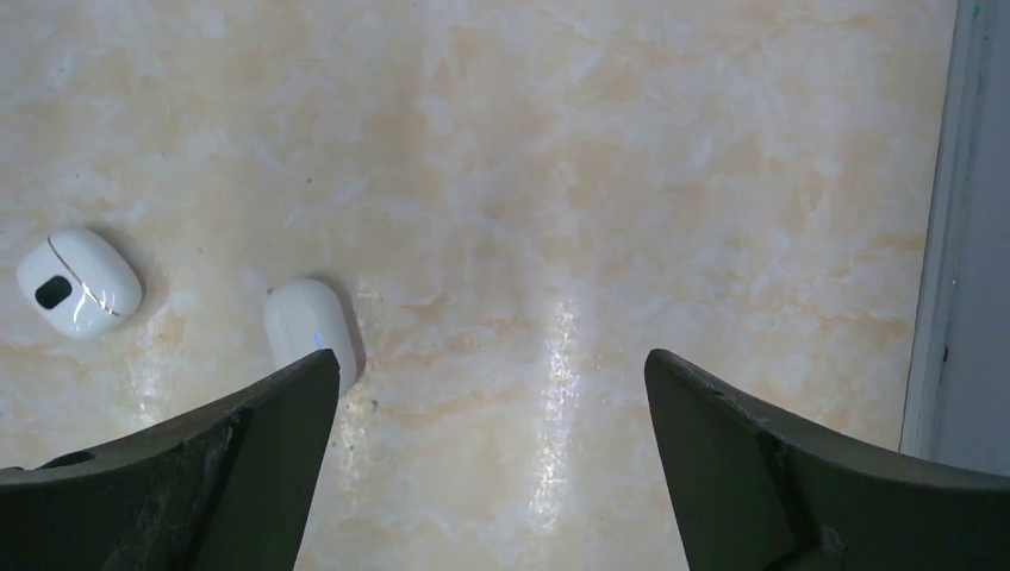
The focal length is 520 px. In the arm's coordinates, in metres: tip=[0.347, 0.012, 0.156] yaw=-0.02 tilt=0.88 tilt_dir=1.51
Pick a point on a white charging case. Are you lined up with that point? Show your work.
White charging case: at (303, 314)
Spot straight below the gripper: (480, 328)
Offset right in the picture ≈ -0.091 m
Offset up in the picture ≈ 0.007 m
Picture right, in the arm's axes = (cos(yaw), sin(yaw)) = (cos(-0.02), sin(-0.02)) = (1.000, -0.020)
Picture up, in the arm's axes = (-sin(yaw), cos(yaw)) = (0.020, 1.000)
Move = offset right · picture right + offset up · picture up = -0.091 · (1.000, -0.020) + 0.007 · (0.020, 1.000) = (-0.091, 0.009) m
Target = tip + move = (0.347, 0.012) + (-0.091, 0.009) = (0.256, 0.021) m
Distance to move = √((-0.091)² + 0.009²) = 0.091 m
Lined up (within 0.02 m)? 0.091 ≥ 0.02, so no
